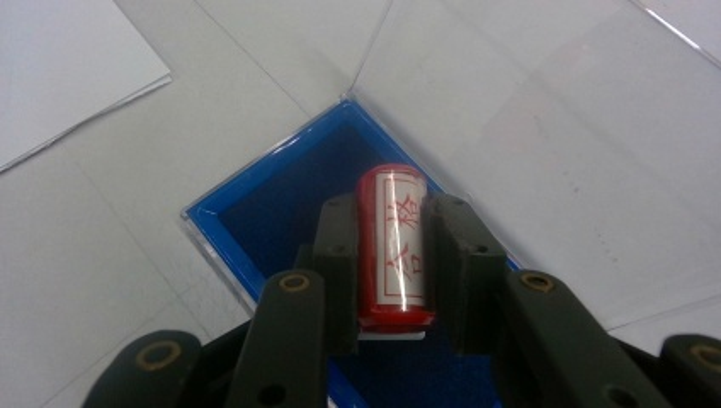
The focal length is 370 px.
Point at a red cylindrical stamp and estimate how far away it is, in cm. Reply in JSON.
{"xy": [391, 191], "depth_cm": 9.7}
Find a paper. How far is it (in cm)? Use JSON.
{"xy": [80, 63], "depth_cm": 17.2}
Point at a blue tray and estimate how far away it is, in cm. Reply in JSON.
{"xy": [254, 218], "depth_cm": 14.0}
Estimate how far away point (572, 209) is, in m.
0.169
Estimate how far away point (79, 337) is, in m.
0.136
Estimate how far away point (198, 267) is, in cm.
14.8
